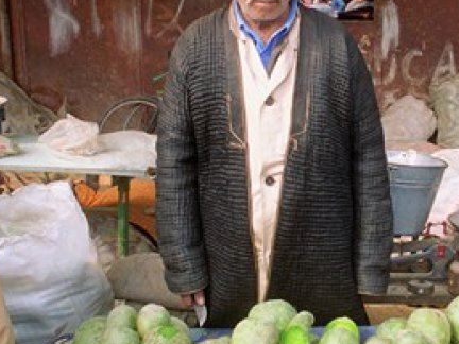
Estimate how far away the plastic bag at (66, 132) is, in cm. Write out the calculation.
Opposite edges: (44, 131), (101, 150)
Real size ≈ 34.6 cm
Apparent size = √((101 − 44)² + (150 − 131)²) = 60 px
Focal length ≈ 690 px
Depth = focal length × real size ÷ apparent size = 690 × 34.6 ÷ 60 = 397.9 cm
